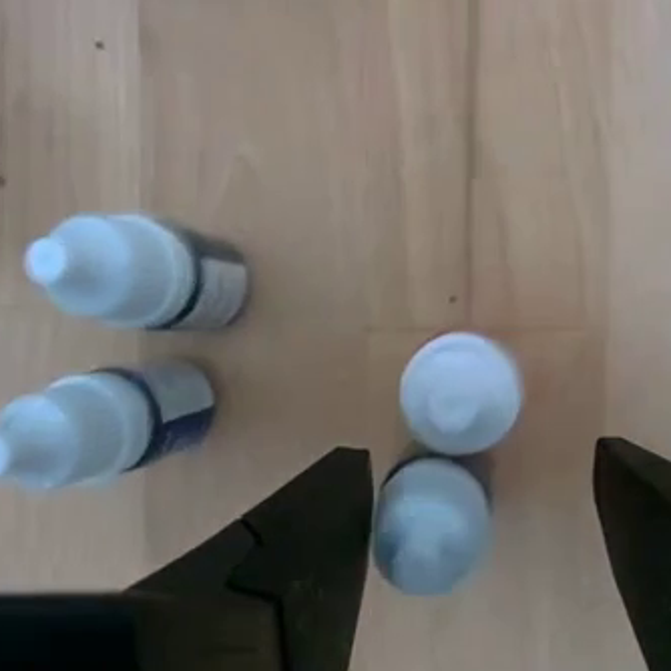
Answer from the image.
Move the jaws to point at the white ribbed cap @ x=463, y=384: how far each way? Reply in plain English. The horizontal and vertical correction to target the white ribbed cap @ x=463, y=384 is 5 mm to the left and 23 mm up.
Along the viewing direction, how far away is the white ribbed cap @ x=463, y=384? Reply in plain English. From the lens, the white ribbed cap @ x=463, y=384 is about 82 mm away.
